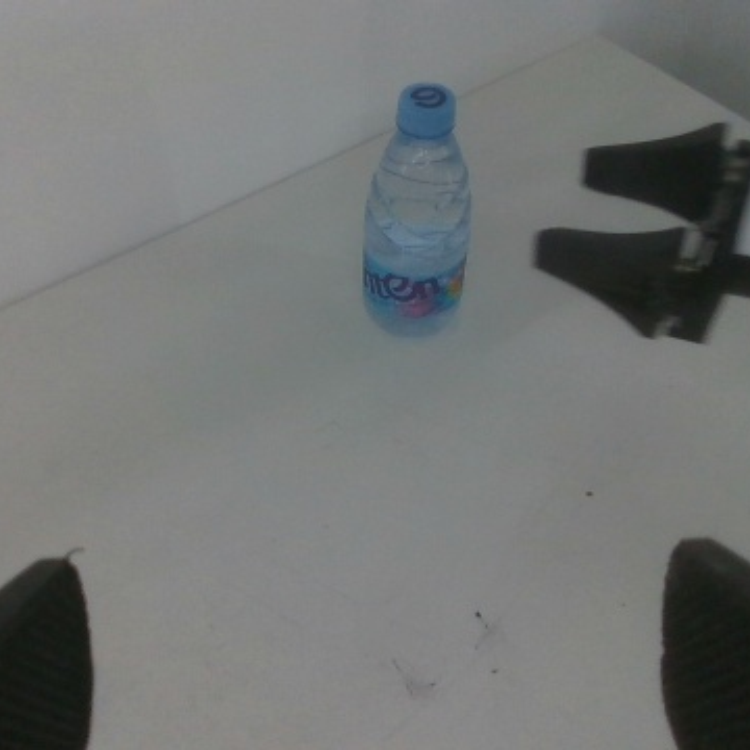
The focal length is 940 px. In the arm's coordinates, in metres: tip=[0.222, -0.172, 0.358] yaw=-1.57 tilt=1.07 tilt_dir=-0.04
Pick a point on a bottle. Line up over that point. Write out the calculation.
Bottle: pixel (417, 209)
Going straight down, the gripper lands: below the picture
Error right in the picture ≈ 0.054 m
Error up in the picture ≈ 0.368 m
Picture right, in the arm's axes = (cos(yaw), sin(yaw)) = (cos(-1.57), sin(-1.57)) = (0.001, -1.000)
Picture up, in the arm's axes = (-sin(yaw), cos(yaw)) = (1.000, 0.001)
Move = error right × picture right + error up × picture up = 0.054 × (0.001, -1.000) + 0.368 × (1.000, 0.001) = (0.368, -0.054) m
Goal = tip + move = (0.222, -0.172) + (0.368, -0.054) = (0.590, -0.226) m
Distance to move = √(0.368² + (-0.054)²) = 0.372 m
Lined up before moving (within 0.02 m)? 0.372 ≥ 0.02, so no
